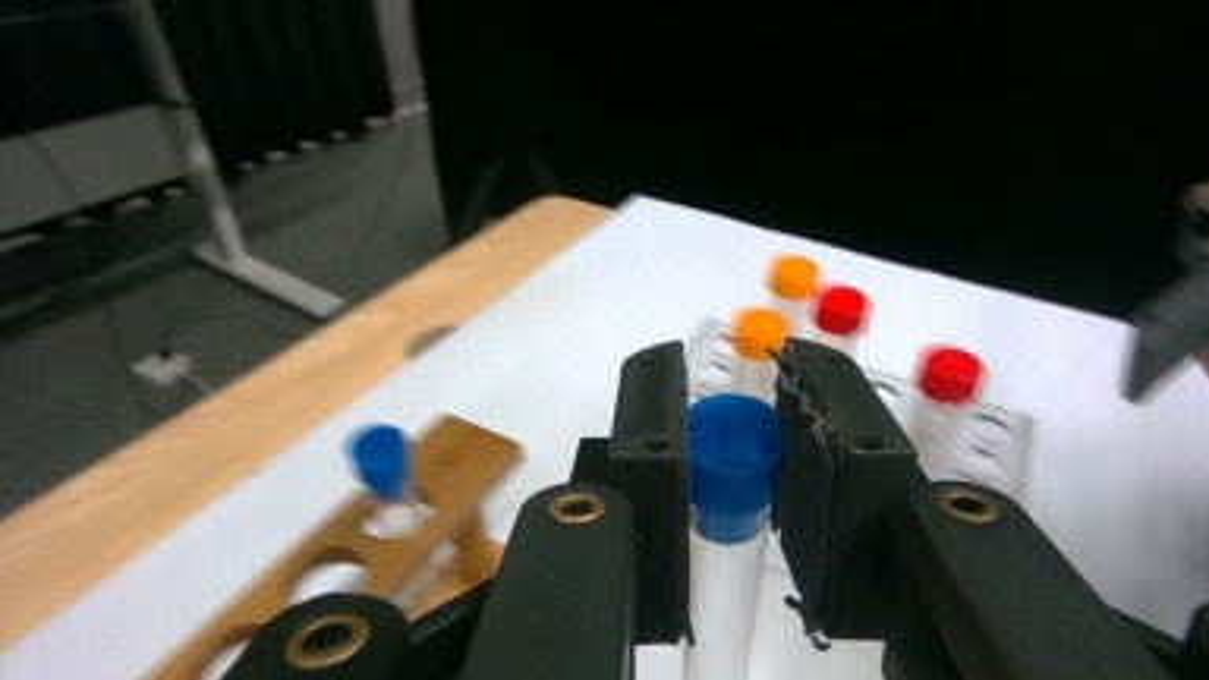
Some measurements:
Input: If this photo were printed on clear film and viewed from the front, would the red cap at (952, 369) be on the right or left of the blue cap at (382, 451)?
A: left
B: right
Output: B
Input: Suppose the planner flips the frame vertically. Which side, left or right, holds the blue cap at (382, 451)?
A: left
B: right
Output: A
Input: Measured horizontally, which side edge of the photo is a shorter distance from the red cap at (952, 369): right or left?
A: right
B: left
Output: A
